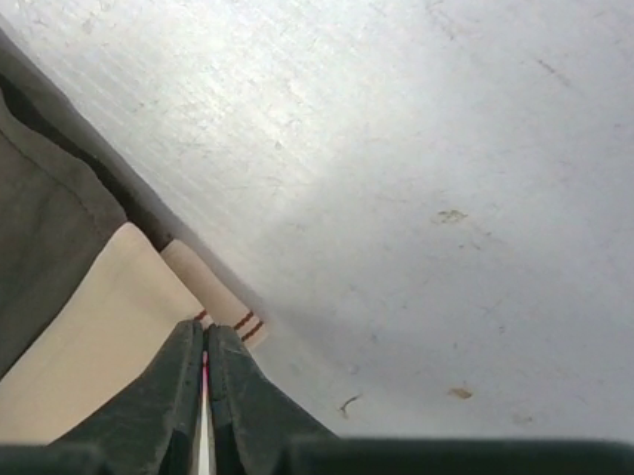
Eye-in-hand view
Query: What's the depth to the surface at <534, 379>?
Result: 159 millimeters
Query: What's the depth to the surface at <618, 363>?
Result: 154 millimeters
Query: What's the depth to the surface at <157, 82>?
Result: 152 millimeters
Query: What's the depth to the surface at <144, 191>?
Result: 162 millimeters
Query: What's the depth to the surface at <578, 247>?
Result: 147 millimeters
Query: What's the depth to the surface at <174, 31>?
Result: 147 millimeters
